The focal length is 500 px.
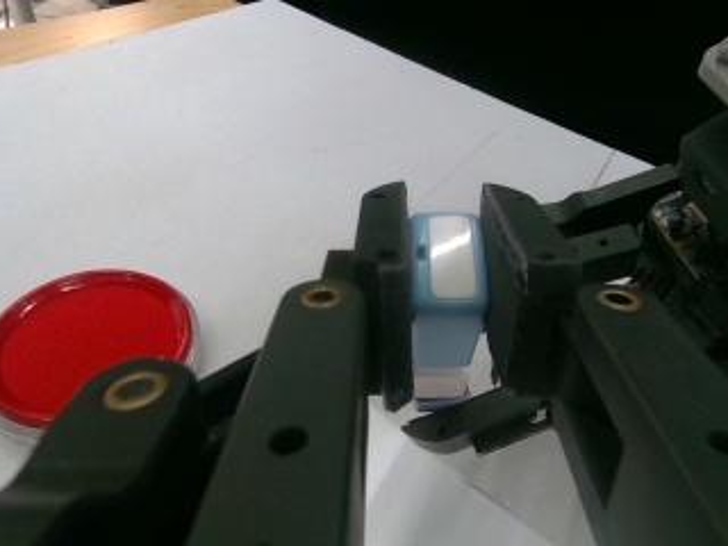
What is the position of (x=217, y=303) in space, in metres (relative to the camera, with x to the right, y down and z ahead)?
(-0.070, 0.015, 0.247)

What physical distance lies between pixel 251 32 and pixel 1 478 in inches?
16.11

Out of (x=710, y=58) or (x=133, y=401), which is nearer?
(x=133, y=401)

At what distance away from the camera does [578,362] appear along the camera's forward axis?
0.077m

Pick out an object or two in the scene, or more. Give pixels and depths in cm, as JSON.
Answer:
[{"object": "blue stamp", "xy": [444, 274], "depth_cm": 10.1}]

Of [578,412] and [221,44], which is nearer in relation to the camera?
[578,412]

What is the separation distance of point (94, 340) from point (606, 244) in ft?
0.656

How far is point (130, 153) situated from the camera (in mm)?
318

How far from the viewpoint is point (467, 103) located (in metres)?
0.439

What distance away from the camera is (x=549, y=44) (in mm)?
609

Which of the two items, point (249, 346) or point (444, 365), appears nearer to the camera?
point (444, 365)

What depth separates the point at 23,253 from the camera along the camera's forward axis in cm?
25.3

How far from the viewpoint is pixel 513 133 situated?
0.414m

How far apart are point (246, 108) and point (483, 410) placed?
1.024 ft

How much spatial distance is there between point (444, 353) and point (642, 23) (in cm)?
63.2

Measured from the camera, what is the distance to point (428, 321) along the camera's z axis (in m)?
0.102

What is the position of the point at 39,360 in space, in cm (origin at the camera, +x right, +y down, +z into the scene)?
(-12.4, 3.4, 20.2)

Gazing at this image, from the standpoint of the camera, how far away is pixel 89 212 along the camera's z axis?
10.96 inches
